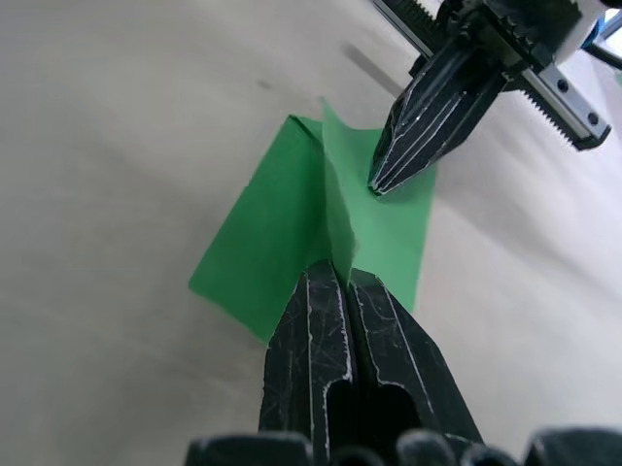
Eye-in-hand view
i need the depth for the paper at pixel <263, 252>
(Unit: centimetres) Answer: approx. 11 centimetres
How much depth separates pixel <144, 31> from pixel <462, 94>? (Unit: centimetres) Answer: approx. 3 centimetres
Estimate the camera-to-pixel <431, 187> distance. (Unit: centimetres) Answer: approx. 17 centimetres
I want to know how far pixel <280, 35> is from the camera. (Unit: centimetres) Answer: approx. 17 centimetres
